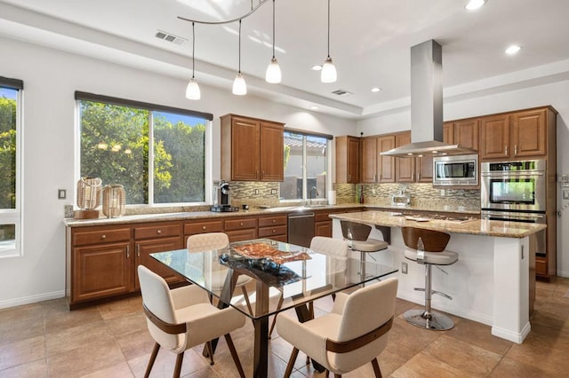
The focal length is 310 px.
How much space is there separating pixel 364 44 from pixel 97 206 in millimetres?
3687

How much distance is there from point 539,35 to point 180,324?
4515 mm

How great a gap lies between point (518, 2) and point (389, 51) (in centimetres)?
133

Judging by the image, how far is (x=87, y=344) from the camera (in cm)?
252

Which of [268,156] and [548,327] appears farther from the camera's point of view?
[268,156]

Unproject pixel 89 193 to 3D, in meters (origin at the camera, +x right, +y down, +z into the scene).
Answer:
(-2.22, 0.06, 3.48)

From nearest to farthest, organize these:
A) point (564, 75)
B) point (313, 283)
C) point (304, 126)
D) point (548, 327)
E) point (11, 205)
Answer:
point (313, 283) < point (548, 327) < point (11, 205) < point (564, 75) < point (304, 126)

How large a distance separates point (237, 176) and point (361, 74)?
2427mm

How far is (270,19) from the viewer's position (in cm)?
307

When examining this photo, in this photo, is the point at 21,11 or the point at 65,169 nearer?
the point at 21,11

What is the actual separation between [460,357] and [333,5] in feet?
10.4

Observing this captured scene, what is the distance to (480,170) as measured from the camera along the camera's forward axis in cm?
476

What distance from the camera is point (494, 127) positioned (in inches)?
184

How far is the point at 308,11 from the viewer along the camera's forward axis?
9.63 feet

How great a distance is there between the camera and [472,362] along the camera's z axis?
2.26 metres

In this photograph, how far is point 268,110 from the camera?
5512 millimetres

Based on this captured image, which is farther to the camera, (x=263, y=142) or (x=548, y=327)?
(x=263, y=142)

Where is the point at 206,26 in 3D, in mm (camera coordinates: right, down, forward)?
(-814, -1707, 3201)

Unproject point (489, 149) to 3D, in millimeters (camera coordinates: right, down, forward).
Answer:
(3166, -611, 4727)

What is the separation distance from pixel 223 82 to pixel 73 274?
3.09m

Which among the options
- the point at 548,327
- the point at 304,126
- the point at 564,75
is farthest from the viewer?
the point at 304,126

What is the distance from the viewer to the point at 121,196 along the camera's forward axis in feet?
12.1

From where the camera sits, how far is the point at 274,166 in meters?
5.18
